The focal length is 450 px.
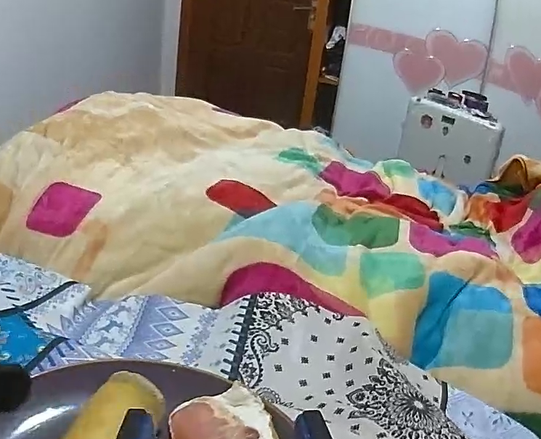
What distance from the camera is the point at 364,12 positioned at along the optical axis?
1.801 metres

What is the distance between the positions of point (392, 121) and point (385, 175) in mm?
1057

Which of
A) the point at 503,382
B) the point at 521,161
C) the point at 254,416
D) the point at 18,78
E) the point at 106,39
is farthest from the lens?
the point at 106,39

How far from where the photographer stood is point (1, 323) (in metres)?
0.277

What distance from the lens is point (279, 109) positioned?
2600mm

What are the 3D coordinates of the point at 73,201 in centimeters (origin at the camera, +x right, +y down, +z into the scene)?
(-25.0, -3.1, 54.1)

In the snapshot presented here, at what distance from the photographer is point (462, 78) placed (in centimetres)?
177.0

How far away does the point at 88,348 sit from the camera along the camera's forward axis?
36.6cm

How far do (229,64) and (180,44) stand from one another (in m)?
0.339

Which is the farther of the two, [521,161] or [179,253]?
[521,161]

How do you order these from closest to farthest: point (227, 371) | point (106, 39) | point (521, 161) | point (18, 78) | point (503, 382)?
1. point (227, 371)
2. point (503, 382)
3. point (521, 161)
4. point (18, 78)
5. point (106, 39)

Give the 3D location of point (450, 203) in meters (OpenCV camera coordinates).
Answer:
(0.384, -0.048, 0.911)

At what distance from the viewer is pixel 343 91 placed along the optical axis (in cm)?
194.5

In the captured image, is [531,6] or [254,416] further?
[531,6]

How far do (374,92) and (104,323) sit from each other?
1764 mm

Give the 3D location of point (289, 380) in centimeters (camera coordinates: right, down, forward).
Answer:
(1.5, 12.0, 32.2)

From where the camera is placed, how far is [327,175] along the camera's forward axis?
0.847 metres

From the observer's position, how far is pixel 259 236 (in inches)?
18.04

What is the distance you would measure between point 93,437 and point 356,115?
1.940m

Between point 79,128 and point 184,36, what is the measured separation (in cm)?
216.8

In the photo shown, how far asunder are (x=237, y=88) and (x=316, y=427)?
8.796 ft

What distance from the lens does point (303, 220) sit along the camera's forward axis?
54.4cm

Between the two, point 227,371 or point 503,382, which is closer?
point 227,371
